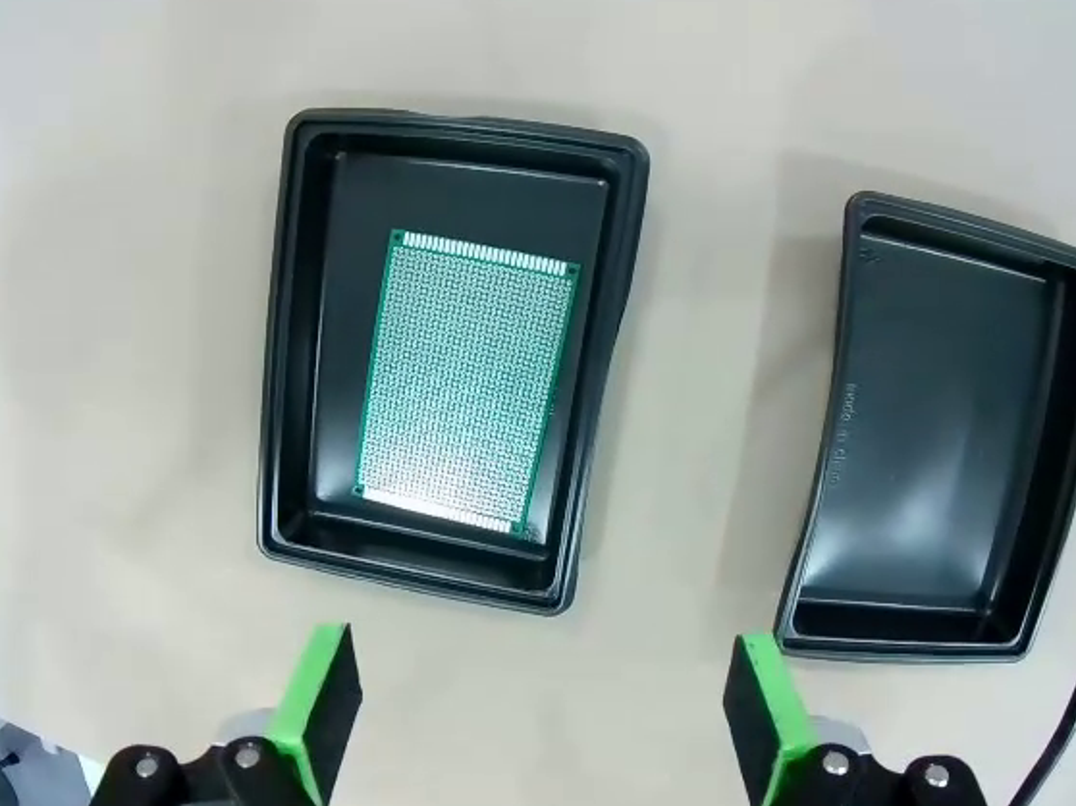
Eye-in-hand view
Please tell me how long the BCB is. I need it in inches. Tell me briefly.
At full length, the BCB measures close to 4.7 inches.

Tell me the width of the BCB in the real world. I need it in inches. Tell me briefly.
A gripper closing on the BCB needs an opening of about 3.1 inches.

